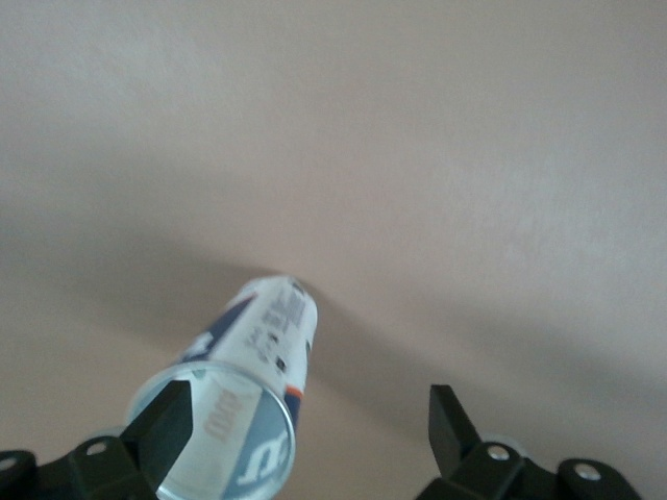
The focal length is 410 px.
### Guess how far point (x=490, y=280) is from the lens.
It's 0.376 m away.

### Distance, point (x=167, y=158) to point (x=445, y=164)?
Looks like 0.249 m.

### What's the distance between point (x=490, y=280) and point (x=33, y=217)?
I'd say 0.426 m.

### What's the camera depth reading for point (x=167, y=158)?
Estimated at 0.359 m.

### In this picture, how far from the camera is point (x=44, y=251)?
Approximately 0.373 m.

